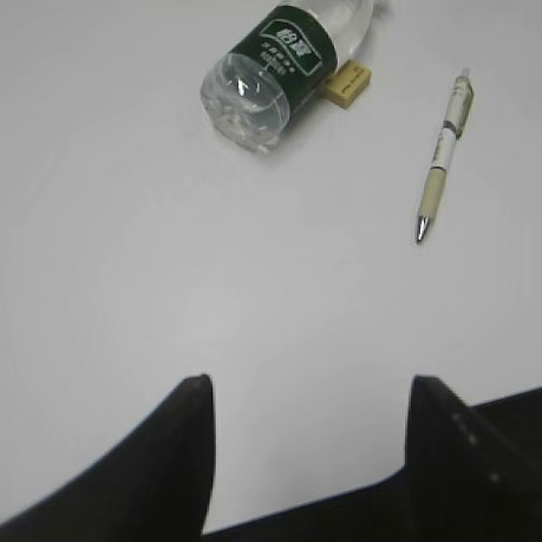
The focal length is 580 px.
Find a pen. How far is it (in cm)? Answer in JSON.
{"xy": [457, 111], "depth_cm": 40.2}
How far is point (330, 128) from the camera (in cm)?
40.7
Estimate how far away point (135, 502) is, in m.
0.07
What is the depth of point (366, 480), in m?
0.31
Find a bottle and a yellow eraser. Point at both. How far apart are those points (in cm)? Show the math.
Bottle: at (305, 40), depth ~ 37.1 cm
Yellow eraser: at (350, 82), depth ~ 41.0 cm
Gap in the image plane ~ 3.5 cm
Depth gap = 41.0 - 37.1 = 3.9 cm
Straight-line distance = sqrt(gap in the image plane**2 + depth gap**2) = sqrt(3.5**2 + 3.9**2) = 5.2 cm
